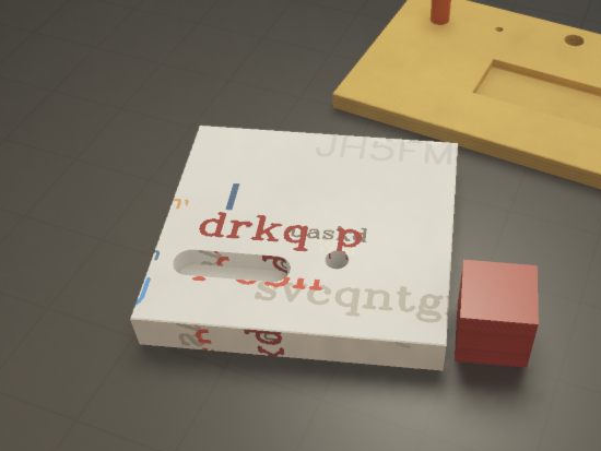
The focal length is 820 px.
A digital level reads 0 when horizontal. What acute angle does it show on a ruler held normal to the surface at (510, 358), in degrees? 0 degrees
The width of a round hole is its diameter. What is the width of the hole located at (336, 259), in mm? 10 mm
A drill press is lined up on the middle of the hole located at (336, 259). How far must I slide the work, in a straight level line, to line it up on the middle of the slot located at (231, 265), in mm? 44 mm
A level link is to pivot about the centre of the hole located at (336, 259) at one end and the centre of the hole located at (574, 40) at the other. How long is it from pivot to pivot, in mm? 213 mm
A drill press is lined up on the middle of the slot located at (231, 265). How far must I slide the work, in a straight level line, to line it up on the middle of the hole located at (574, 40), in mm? 244 mm
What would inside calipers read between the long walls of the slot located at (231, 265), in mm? 14 mm
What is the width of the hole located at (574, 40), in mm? 11 mm
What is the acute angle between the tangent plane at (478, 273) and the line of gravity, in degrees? 90 degrees
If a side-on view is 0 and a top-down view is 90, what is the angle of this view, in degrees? 46 degrees
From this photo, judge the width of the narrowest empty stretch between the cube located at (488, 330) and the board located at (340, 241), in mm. 4 mm
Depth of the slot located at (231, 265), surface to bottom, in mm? 10 mm
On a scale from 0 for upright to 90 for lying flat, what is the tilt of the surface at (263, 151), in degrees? 90 degrees
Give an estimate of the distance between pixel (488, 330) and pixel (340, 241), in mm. 78 mm
